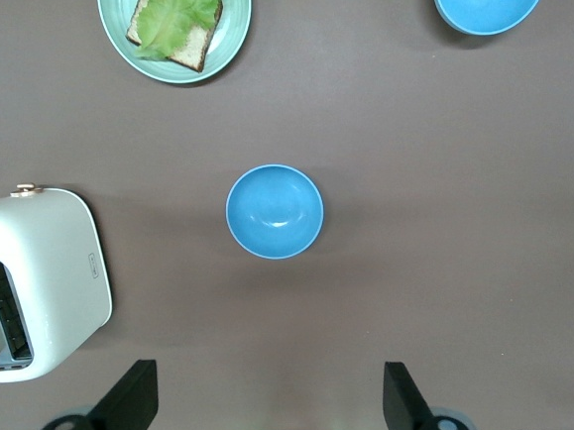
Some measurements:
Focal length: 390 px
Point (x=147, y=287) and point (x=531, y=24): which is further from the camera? Point (x=147, y=287)
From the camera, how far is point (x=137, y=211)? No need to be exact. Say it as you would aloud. Fifty-nine centimetres
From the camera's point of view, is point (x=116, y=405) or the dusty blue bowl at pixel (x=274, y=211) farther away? The dusty blue bowl at pixel (x=274, y=211)
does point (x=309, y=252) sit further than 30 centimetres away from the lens Yes
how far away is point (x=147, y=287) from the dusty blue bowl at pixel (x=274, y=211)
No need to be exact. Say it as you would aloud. Twenty-five centimetres
